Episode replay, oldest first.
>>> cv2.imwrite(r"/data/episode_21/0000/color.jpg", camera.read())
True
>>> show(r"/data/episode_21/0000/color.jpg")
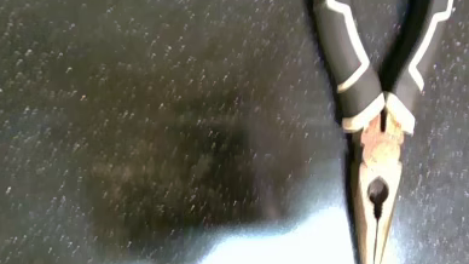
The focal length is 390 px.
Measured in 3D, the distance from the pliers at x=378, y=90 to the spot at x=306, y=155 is 1.5 inches.
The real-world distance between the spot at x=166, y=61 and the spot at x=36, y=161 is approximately 2.4 inches.
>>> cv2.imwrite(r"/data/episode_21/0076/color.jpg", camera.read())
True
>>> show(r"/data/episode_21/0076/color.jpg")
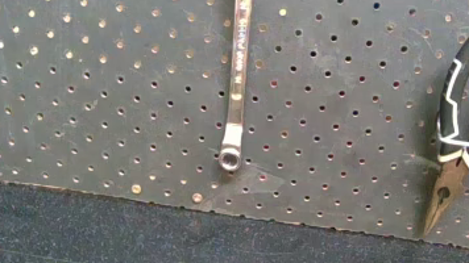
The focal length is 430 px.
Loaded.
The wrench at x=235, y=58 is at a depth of 12.5 inches.
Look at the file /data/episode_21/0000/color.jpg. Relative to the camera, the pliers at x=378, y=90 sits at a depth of 6.0 inches.
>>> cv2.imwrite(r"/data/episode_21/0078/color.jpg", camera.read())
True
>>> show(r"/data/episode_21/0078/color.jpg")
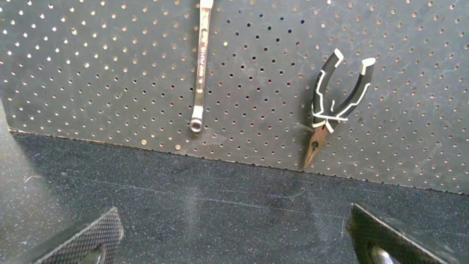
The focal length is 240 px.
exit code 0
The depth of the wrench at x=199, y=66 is 12.1 inches.
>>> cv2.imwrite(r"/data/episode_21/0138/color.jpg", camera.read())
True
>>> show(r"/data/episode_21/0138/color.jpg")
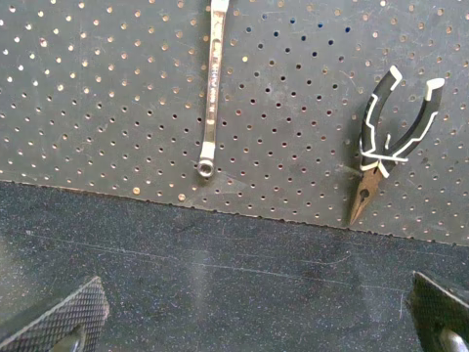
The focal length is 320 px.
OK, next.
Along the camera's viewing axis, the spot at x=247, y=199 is 14.3 inches out.
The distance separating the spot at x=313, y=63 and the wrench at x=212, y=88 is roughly 4.0 inches.
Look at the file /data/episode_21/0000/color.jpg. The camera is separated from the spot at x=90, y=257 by 6.2 inches.
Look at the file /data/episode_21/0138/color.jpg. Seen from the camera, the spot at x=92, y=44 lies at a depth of 12.3 inches.
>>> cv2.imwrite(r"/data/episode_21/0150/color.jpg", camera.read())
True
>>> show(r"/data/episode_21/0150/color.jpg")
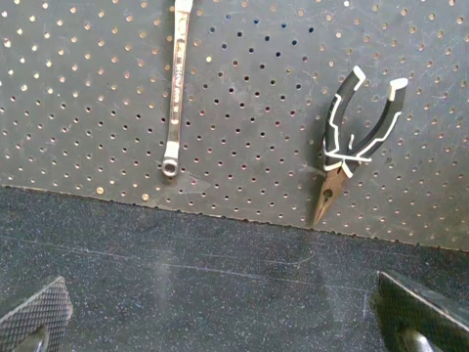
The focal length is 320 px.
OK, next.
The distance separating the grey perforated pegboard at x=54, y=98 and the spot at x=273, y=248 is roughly 10.9 inches.
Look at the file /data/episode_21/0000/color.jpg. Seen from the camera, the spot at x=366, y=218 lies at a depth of 6.0 inches.
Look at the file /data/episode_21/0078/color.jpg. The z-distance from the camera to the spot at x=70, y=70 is 12.8 inches.
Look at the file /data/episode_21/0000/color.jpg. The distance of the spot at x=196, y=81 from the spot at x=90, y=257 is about 3.2 inches.
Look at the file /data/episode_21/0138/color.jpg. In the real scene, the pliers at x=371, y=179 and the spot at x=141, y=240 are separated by 9.4 inches, point to point.
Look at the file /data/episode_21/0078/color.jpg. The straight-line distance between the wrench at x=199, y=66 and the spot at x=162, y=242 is 8.3 inches.
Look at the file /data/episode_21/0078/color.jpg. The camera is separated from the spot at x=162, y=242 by 9.6 inches.
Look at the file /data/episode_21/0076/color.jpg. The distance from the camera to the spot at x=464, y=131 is 12.3 inches.
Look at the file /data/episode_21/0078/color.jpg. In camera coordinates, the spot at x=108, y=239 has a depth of 3.6 inches.
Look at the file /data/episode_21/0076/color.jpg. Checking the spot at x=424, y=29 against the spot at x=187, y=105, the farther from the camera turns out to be the spot at x=187, y=105.
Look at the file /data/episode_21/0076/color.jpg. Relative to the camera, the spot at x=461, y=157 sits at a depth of 11.4 inches.
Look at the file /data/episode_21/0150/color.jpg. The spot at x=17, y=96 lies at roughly 12.3 inches from the camera.
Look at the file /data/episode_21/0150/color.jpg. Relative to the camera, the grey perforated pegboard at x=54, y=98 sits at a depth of 12.4 inches.
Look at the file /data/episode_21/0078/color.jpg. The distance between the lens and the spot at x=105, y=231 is 3.5 inches.
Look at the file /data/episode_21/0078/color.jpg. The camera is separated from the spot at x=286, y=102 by 13.0 inches.
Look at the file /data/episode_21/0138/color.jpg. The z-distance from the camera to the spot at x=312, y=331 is 9.9 inches.
